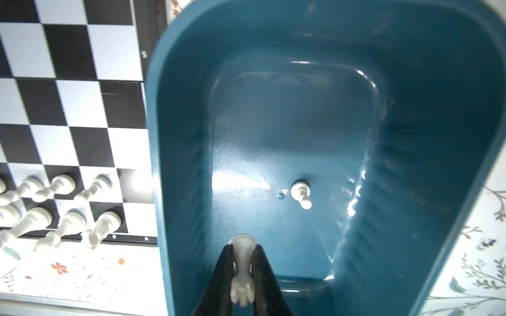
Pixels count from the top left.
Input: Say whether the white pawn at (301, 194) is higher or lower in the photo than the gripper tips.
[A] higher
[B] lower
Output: A
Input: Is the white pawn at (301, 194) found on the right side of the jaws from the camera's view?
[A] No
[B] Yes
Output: B
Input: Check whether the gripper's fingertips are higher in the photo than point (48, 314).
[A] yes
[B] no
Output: A
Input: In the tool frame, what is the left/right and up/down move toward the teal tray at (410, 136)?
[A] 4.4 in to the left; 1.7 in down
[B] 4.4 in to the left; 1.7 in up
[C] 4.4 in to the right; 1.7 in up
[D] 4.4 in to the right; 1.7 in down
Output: C
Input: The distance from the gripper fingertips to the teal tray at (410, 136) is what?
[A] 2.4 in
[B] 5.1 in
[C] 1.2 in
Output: B
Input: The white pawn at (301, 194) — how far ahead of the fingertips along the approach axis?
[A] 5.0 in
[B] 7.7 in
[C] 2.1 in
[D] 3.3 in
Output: C
